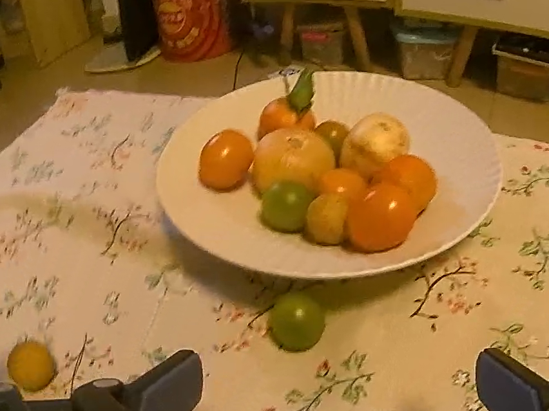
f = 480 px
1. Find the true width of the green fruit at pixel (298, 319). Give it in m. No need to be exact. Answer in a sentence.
Side to side, the width of the green fruit at pixel (298, 319) is about 0.03 meters.
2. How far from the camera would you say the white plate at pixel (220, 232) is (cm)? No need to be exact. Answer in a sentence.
Relative to the camera, the white plate at pixel (220, 232) sits at a depth of 25 centimeters.
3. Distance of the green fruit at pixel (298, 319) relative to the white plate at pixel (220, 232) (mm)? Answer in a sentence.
The actual distance between the white plate at pixel (220, 232) and the green fruit at pixel (298, 319) is close to 65 millimeters.
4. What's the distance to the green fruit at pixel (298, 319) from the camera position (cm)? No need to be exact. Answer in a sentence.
The camera is separated from the green fruit at pixel (298, 319) by 23 centimeters.
